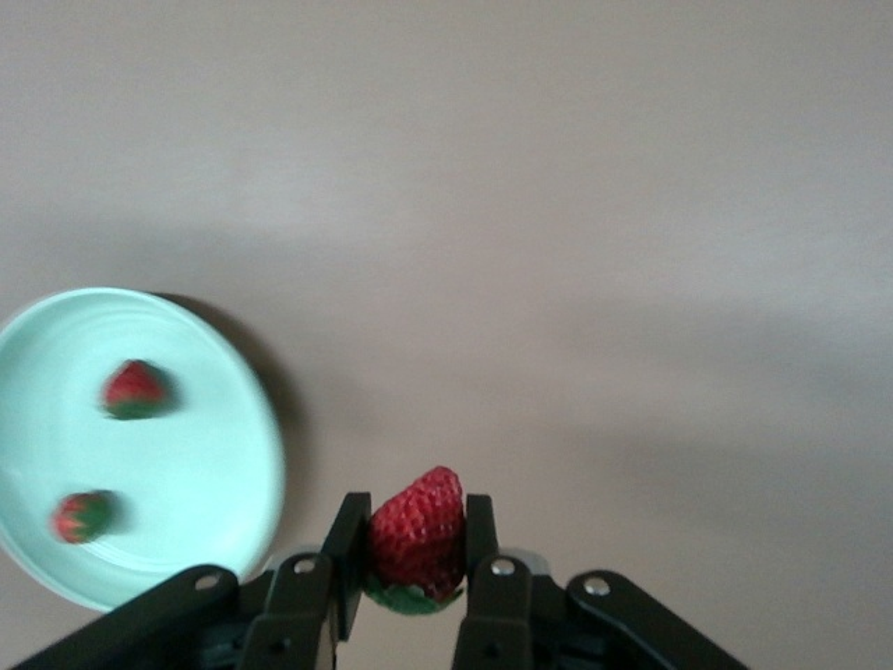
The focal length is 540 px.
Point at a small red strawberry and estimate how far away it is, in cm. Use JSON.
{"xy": [134, 394], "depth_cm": 30.4}
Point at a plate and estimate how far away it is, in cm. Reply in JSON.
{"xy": [193, 473], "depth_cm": 32.6}
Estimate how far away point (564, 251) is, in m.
0.287
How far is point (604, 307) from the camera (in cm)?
28.8
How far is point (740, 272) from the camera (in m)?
0.277
